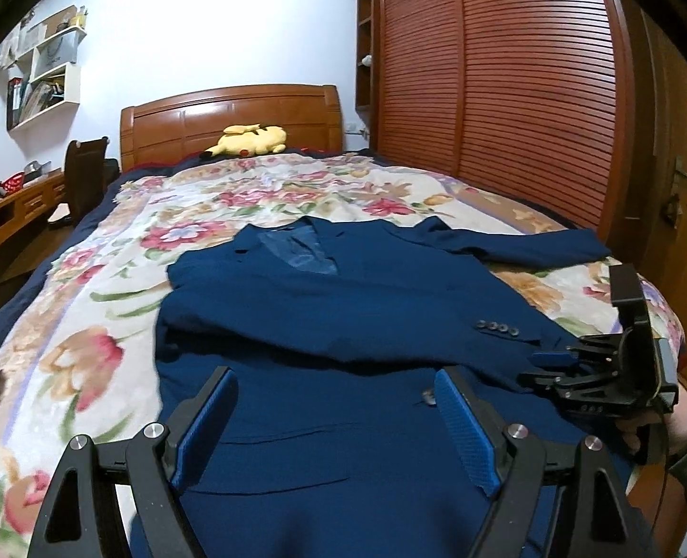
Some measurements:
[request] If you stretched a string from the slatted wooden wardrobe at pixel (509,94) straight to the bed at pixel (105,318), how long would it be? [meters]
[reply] 1.189 meters.
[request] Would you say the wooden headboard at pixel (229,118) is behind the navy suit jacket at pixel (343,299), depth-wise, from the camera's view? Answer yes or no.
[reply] Yes.
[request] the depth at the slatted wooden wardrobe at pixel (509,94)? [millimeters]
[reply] 727 millimeters.
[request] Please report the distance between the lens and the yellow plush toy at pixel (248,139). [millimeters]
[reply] 1381 millimeters.
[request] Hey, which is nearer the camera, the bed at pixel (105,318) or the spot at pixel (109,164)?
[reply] The bed at pixel (105,318).
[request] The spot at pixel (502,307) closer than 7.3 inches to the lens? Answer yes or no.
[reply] No.
